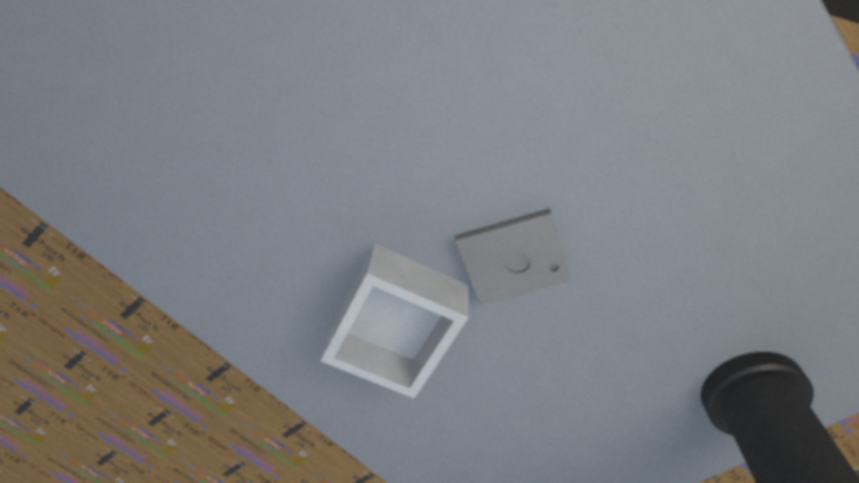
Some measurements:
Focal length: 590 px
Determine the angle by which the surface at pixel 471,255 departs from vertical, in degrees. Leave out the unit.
90

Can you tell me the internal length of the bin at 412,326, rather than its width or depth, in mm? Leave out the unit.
82

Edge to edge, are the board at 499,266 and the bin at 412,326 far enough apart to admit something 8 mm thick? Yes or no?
No

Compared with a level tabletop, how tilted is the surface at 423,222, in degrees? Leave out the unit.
0

